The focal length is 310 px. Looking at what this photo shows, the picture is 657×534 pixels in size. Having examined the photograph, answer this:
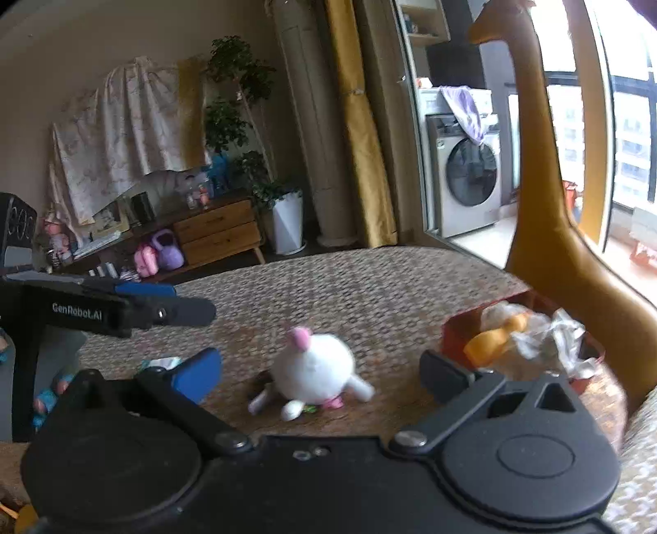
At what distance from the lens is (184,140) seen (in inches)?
67.39

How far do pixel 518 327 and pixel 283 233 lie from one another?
5.767 ft

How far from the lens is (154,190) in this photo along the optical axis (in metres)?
1.878

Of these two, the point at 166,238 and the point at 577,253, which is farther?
the point at 166,238

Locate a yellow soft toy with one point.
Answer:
(492,334)

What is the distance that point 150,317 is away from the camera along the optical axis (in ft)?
0.570

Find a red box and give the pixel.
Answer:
(455, 328)

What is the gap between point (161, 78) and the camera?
148.9 cm

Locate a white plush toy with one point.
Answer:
[314, 367]

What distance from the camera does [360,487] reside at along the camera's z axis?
44mm

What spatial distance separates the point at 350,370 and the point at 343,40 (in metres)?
1.687

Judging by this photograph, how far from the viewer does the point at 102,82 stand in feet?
4.434

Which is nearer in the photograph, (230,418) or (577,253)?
(230,418)

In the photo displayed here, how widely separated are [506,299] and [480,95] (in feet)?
6.312

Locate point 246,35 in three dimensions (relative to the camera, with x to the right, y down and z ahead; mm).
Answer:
(-506, -1648, 1512)

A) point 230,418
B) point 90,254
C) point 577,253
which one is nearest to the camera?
point 230,418

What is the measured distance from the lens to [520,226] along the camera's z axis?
0.770 m

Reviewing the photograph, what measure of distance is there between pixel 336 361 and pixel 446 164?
5.662 feet

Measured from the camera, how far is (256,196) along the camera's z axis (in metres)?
1.809

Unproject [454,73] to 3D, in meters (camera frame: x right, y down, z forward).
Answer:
(1.024, -1.611, 1.809)
